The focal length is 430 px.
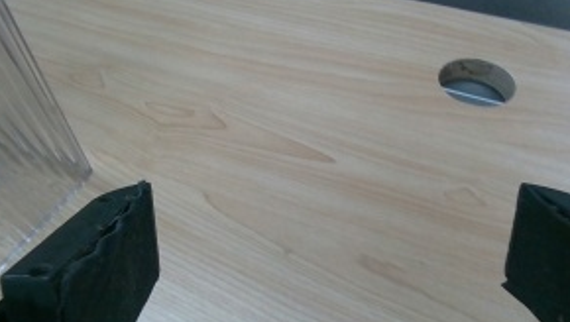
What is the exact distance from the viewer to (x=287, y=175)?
242 mm

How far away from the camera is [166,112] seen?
28.0 centimetres

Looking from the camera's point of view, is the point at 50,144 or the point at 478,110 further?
the point at 478,110

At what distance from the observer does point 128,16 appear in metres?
0.36

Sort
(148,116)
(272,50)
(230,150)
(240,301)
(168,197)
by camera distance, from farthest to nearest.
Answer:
(272,50) → (148,116) → (230,150) → (168,197) → (240,301)

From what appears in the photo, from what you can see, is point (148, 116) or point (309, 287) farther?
point (148, 116)

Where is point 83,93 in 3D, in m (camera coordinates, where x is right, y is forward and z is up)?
(-0.137, 0.296, 0.046)

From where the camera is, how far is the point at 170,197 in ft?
0.77

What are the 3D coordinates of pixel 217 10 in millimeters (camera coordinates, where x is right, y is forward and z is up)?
(-56, 357, 123)

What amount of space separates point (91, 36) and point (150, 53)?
5.8cm

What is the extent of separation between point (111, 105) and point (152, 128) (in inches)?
1.56

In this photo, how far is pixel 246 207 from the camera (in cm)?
22.9

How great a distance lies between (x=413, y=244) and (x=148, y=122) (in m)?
0.18

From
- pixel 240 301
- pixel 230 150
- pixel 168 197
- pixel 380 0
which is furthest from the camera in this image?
pixel 380 0

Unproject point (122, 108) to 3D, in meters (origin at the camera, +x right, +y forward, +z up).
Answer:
(-0.106, 0.284, 0.034)

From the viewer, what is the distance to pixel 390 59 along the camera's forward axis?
0.30m

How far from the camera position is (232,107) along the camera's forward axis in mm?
281

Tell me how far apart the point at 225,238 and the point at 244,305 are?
0.04 m

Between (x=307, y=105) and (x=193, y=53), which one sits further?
(x=193, y=53)

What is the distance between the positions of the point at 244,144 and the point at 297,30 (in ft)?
0.40

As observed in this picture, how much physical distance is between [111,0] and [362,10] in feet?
0.71

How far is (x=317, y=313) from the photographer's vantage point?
0.19m

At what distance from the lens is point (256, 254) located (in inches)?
8.28
